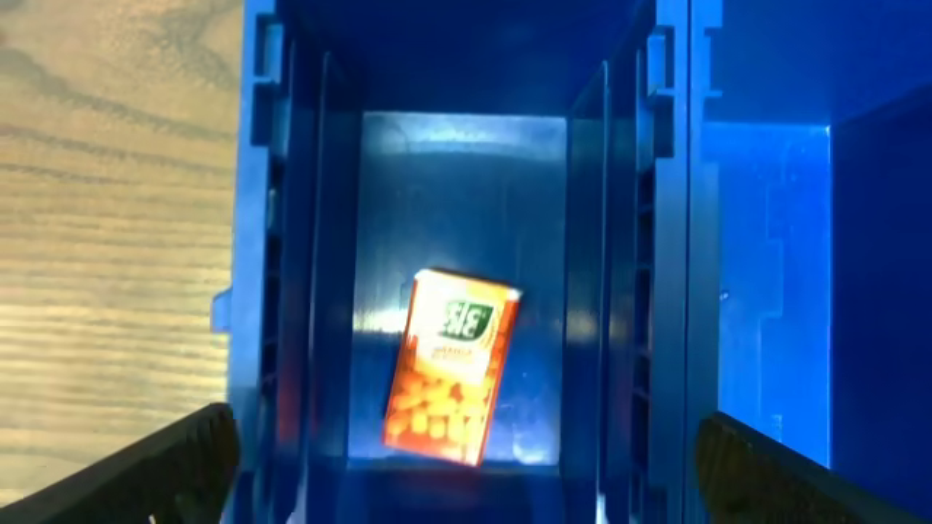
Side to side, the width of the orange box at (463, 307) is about 3.5 cm.
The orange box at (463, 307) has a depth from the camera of 16.1 cm.
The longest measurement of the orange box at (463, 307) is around 6.2 cm.
